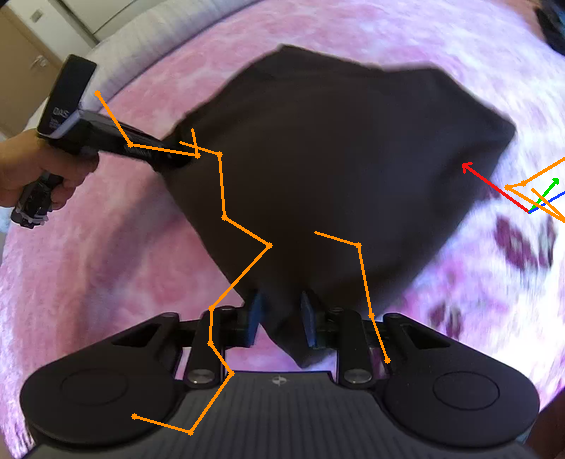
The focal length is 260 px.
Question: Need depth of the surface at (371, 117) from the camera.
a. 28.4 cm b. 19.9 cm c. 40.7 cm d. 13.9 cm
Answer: b

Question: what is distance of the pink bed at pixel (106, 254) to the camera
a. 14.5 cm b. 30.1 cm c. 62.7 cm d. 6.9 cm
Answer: b

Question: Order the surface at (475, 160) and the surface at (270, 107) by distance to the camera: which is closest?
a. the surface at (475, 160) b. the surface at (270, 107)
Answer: a

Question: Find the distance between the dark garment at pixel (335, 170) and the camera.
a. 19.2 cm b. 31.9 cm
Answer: a

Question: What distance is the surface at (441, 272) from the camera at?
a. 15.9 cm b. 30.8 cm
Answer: a

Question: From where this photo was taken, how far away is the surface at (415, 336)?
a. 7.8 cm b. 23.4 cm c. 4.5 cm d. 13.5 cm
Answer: a

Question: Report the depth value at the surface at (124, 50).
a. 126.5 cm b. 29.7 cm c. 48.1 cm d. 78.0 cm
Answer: c

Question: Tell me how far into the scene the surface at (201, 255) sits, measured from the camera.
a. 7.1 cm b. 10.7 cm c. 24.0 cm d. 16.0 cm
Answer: c

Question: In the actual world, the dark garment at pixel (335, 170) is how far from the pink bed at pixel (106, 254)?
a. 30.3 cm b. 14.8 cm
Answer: a

